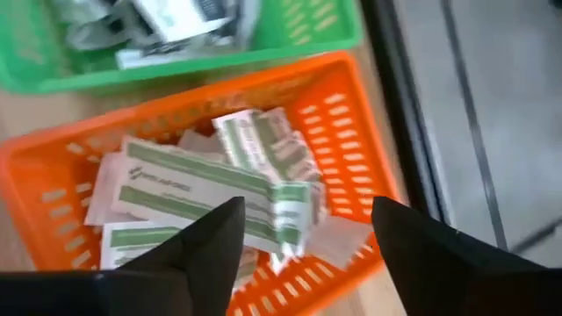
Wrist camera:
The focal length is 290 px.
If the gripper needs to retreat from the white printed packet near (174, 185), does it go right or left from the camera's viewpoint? Right
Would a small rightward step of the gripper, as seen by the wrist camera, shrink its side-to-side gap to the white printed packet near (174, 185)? No
